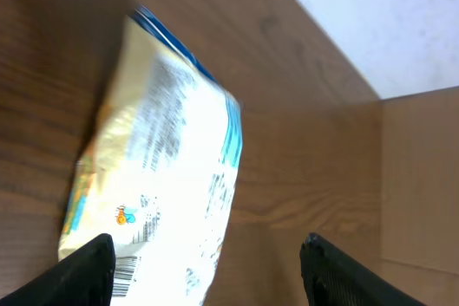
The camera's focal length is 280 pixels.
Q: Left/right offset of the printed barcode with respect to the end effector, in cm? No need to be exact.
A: Maybe 5cm to the left.
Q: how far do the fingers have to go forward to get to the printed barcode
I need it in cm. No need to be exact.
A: I'd say 5cm.
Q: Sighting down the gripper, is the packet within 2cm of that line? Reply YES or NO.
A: NO
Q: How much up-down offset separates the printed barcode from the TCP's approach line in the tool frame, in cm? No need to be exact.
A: Nudge it 7cm down.
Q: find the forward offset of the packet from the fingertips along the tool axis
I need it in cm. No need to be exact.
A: Something like 11cm.
